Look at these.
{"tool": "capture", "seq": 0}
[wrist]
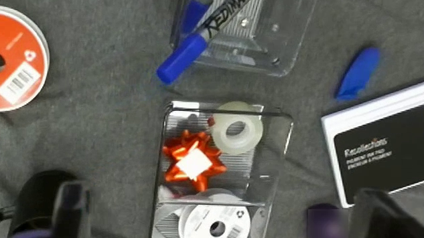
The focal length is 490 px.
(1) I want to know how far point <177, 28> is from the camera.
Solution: 48.0cm
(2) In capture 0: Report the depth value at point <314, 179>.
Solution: 60.4cm
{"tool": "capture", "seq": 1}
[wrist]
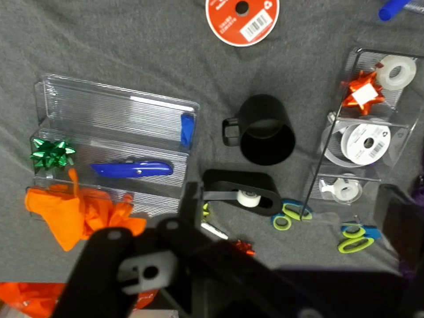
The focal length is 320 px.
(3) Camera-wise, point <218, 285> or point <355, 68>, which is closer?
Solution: point <218, 285>
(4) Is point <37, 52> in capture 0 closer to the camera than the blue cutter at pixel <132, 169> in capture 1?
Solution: yes
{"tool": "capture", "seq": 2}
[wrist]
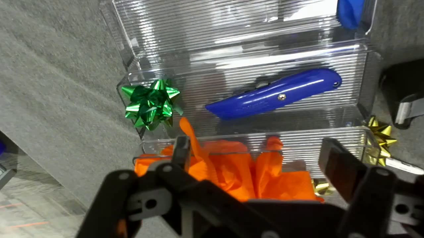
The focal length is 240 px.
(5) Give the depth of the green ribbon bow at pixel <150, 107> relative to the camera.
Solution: 26.8cm
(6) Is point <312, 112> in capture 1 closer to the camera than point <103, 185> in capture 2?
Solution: no
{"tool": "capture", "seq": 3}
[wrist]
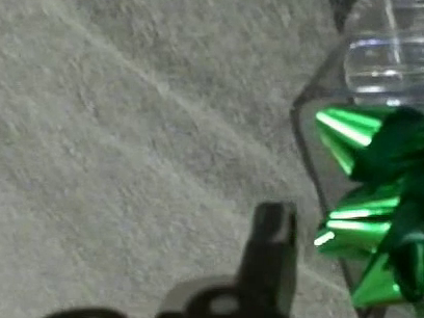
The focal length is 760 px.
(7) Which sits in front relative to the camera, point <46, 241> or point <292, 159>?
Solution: point <292, 159>
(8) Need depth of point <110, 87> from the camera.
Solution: 30.2cm
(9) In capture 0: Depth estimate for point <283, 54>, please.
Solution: 52.9cm
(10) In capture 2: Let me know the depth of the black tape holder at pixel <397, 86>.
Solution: 24.5cm
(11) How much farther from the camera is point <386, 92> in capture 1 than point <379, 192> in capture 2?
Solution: 42.1cm
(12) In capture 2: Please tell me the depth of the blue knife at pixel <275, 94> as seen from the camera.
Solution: 24.8cm
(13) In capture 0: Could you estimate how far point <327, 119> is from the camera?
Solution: 56.1cm
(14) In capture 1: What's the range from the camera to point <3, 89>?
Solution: 55.7cm
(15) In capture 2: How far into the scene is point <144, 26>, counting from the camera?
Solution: 28.0cm
